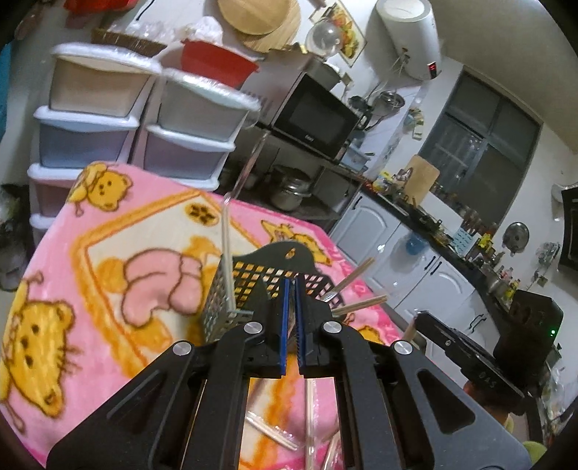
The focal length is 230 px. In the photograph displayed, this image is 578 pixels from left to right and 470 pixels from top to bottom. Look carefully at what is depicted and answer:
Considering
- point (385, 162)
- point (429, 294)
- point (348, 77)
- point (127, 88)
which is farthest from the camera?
point (385, 162)

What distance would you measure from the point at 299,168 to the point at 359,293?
1.266 metres

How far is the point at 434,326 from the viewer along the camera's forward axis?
0.158 m

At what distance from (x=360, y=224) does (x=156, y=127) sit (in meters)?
1.594

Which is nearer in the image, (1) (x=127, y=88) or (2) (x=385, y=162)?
(1) (x=127, y=88)

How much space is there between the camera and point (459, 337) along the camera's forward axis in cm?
14.4

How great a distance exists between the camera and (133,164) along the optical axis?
56.3 cm

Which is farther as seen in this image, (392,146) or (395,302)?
(392,146)

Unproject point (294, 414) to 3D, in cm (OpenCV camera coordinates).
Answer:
(0.8, 24.3, 23.6)

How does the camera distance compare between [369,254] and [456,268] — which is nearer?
[456,268]

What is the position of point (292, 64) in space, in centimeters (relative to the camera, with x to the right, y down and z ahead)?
(1.7, -69.1, 72.7)

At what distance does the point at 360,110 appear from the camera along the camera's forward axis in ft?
3.736

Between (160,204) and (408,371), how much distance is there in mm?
541

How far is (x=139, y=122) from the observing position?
0.498 metres

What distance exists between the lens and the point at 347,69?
1.259 m

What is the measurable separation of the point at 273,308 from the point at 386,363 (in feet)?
0.170

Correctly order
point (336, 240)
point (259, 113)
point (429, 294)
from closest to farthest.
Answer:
point (259, 113)
point (429, 294)
point (336, 240)

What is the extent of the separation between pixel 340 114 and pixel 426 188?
57.27 inches

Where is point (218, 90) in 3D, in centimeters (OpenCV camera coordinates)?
(-20.2, -41.0, 52.7)

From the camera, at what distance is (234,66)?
0.540 m

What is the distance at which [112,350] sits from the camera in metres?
0.179

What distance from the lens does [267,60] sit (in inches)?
31.84

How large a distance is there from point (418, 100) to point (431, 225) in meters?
1.297
